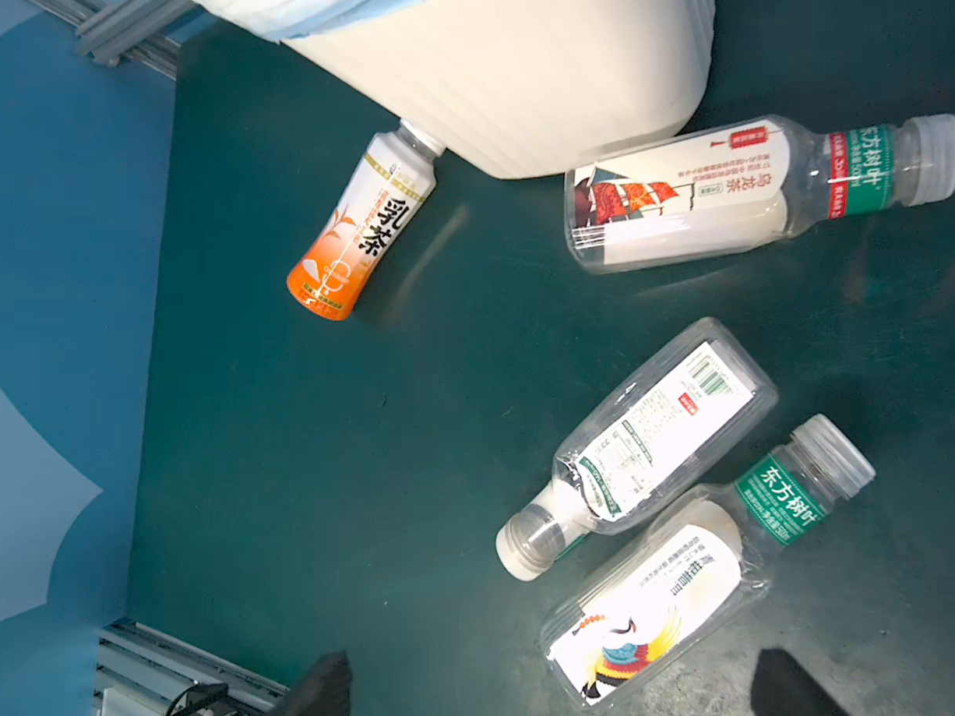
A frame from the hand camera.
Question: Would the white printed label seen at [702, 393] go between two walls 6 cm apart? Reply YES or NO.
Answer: YES.

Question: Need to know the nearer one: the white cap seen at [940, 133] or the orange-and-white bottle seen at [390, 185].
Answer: The white cap, it seems.

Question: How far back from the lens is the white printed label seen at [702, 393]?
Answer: The white printed label seen at [702, 393] sits about 0.284 m away.

